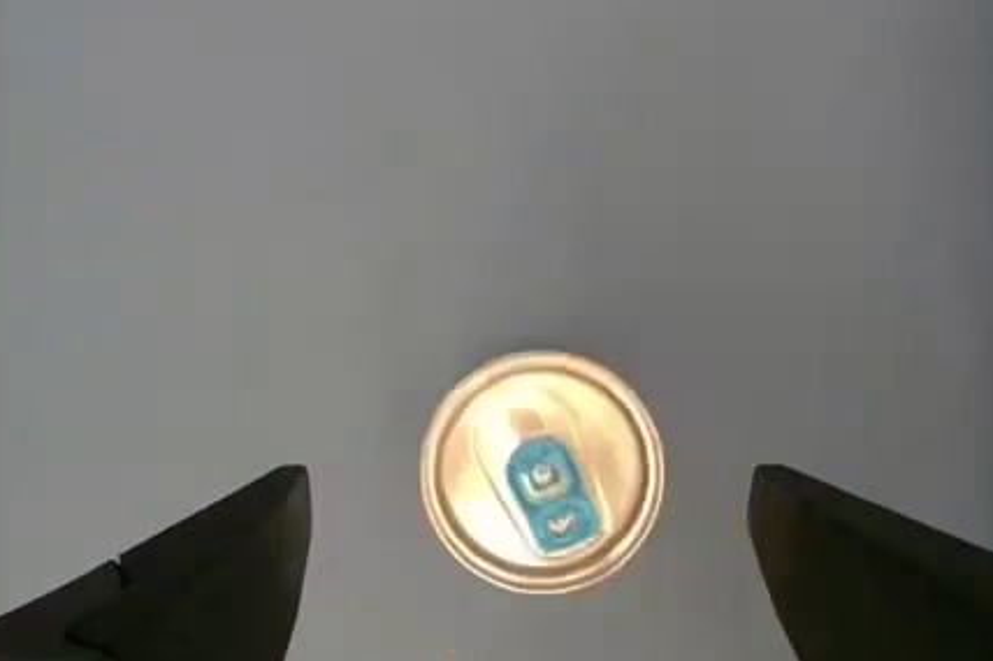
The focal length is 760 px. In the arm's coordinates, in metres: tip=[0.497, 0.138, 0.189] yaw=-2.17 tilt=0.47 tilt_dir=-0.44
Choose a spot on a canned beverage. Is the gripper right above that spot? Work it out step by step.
Canned beverage: pixel (544, 474)
Spot straight below the gripper: (529, 485)
Gap right in the image ≈ 0.003 m
Gap up in the image ≈ 0.002 m
Image right, in the arm's axes = (cos(yaw), sin(yaw)) = (cos(-2.17), sin(-2.17)) = (-0.564, -0.826)
Image up, in the arm's axes = (-sin(yaw), cos(yaw)) = (0.826, -0.564)
Move = gap right × image right + gap up × image up = 0.003 × (-0.564, -0.826) + 0.002 × (0.826, -0.564) = (0.000, -0.004) m
Goal = tip + move = (0.497, 0.138) + (0.000, -0.004) = (0.497, 0.134) m
Distance to move = √(0.000² + (-0.004)²) = 0.004 m
Lined up (within 0.02 m)? 0.004 < 0.02, so yes
